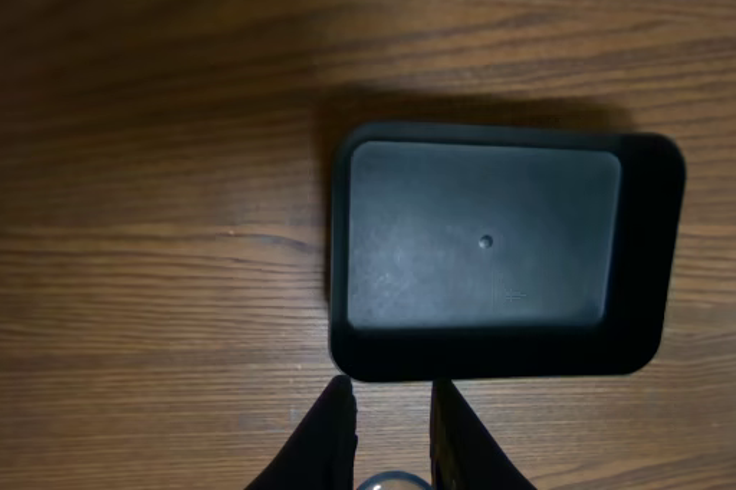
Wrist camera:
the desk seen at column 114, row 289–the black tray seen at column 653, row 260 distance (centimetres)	30.0
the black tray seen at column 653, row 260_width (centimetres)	18.6
